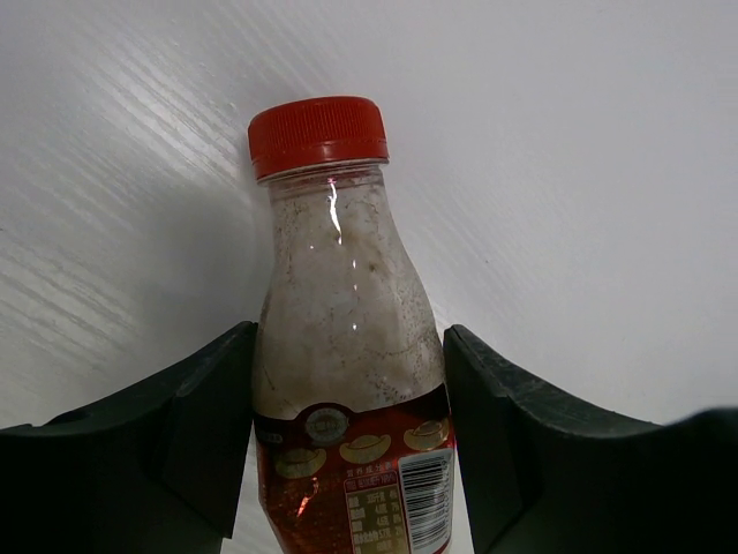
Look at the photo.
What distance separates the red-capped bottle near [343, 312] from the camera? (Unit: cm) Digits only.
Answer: 12.0
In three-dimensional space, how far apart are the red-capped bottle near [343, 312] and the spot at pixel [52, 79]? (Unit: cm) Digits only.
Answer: 11.1
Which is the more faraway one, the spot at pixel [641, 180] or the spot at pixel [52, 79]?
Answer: spot at pixel [641, 180]
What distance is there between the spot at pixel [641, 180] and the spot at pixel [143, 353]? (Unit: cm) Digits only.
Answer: 23.2
